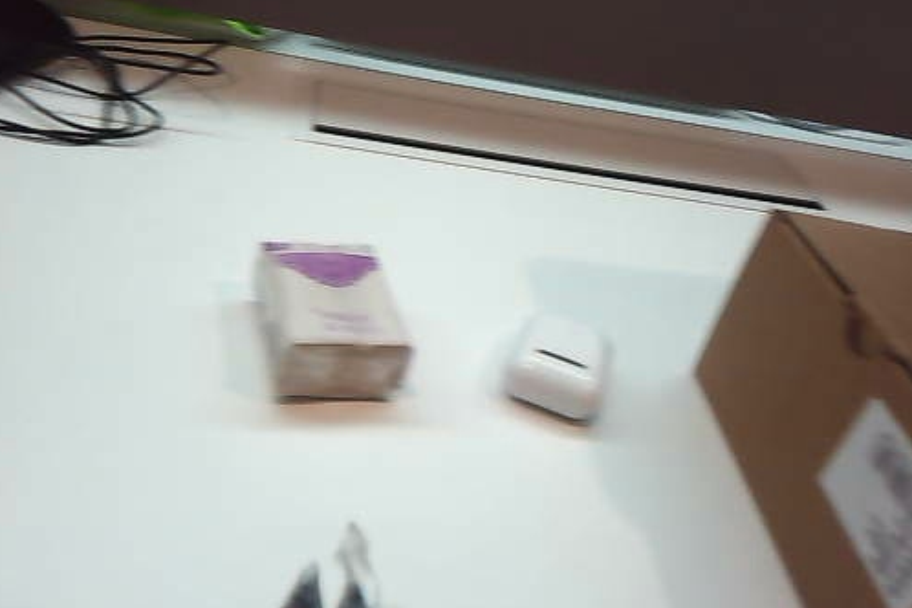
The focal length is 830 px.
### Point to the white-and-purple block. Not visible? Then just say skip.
x=328, y=317

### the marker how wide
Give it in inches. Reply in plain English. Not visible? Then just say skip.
skip

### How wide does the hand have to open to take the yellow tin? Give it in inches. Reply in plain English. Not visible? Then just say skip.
skip

